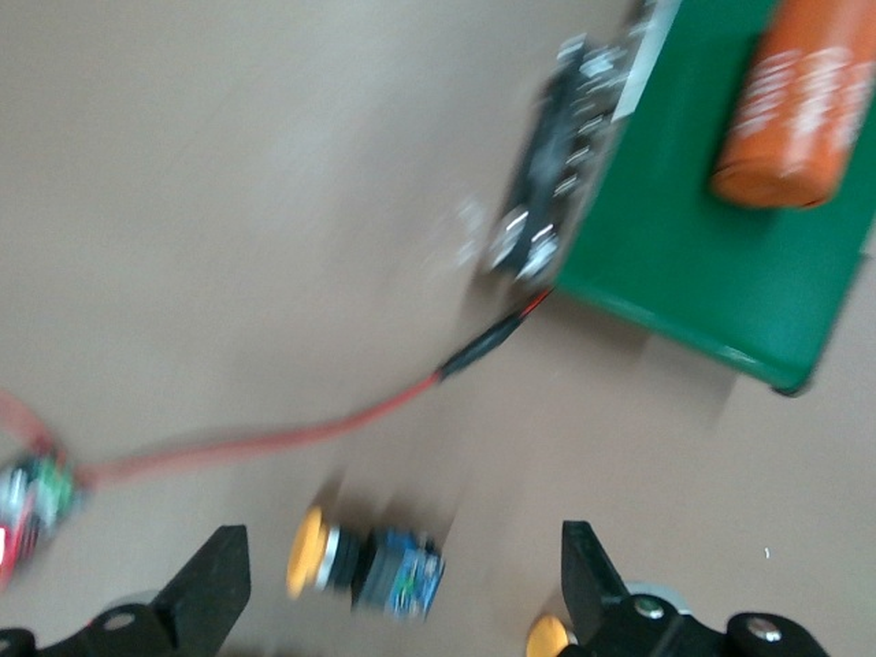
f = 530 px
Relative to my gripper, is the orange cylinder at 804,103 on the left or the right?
right
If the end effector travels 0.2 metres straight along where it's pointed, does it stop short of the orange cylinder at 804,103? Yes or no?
No.
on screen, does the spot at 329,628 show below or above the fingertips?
Below.
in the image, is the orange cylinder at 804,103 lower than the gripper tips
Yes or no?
No.
